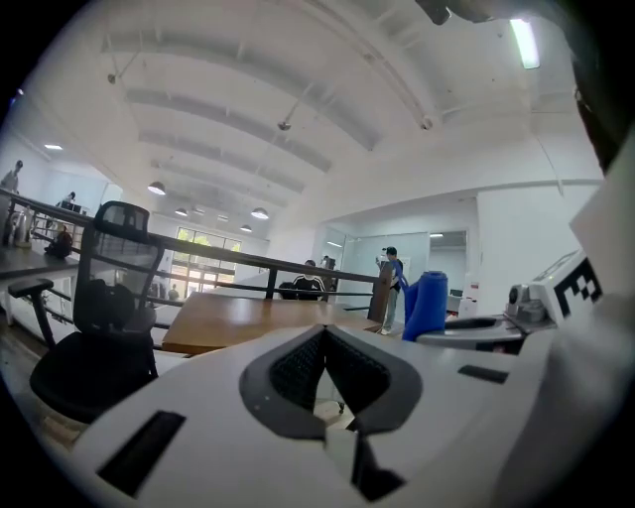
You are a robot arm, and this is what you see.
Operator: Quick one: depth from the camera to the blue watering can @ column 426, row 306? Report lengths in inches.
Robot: 4.7 inches
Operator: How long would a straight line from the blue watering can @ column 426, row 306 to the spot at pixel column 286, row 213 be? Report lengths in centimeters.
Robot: 583.8 centimeters
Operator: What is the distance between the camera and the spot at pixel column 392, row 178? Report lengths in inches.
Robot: 83.5 inches
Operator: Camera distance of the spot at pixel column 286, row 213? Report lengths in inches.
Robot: 219.6 inches
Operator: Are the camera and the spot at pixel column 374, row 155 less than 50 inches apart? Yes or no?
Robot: No
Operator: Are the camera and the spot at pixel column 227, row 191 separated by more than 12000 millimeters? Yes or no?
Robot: No
